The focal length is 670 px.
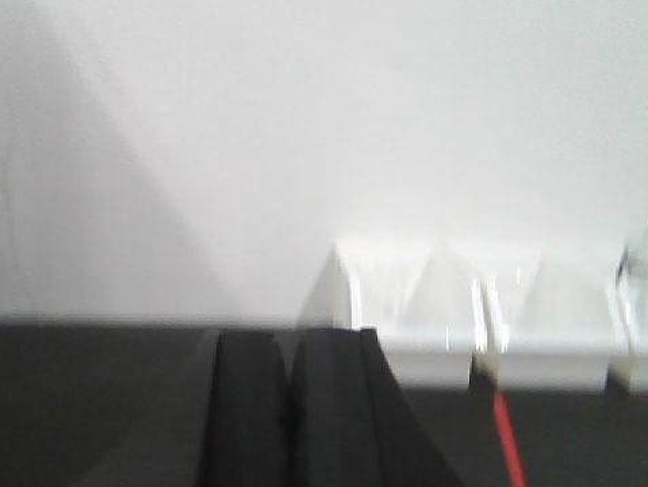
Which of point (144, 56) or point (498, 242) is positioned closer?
point (144, 56)

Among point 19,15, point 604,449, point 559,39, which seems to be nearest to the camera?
point 604,449

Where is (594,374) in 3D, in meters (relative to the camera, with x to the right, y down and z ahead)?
(0.315, 0.151, 0.813)

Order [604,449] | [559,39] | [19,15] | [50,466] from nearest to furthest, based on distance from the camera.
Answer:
1. [50,466]
2. [604,449]
3. [19,15]
4. [559,39]

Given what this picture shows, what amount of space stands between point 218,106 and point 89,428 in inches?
18.39

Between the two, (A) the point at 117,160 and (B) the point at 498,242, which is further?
(B) the point at 498,242

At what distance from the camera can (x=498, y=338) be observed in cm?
77.8

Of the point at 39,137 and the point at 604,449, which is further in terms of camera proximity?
the point at 39,137

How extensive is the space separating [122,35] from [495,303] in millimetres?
598

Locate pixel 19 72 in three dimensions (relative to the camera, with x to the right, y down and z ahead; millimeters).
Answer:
(-414, -233, 883)

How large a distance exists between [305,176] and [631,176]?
18.64 inches

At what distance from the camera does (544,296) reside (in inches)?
36.72

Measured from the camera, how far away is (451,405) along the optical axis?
0.740m

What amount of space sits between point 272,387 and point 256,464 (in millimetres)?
15

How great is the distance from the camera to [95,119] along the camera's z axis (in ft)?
2.971

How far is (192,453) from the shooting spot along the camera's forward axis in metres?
0.081

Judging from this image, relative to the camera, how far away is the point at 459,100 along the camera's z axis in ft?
3.109

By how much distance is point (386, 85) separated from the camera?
3.062ft

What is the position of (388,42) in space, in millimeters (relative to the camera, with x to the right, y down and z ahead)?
(90, -279, 921)

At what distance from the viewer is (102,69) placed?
2.929 feet

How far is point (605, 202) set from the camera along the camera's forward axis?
3.284 feet

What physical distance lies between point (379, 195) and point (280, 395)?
2.879ft

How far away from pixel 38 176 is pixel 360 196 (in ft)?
1.492
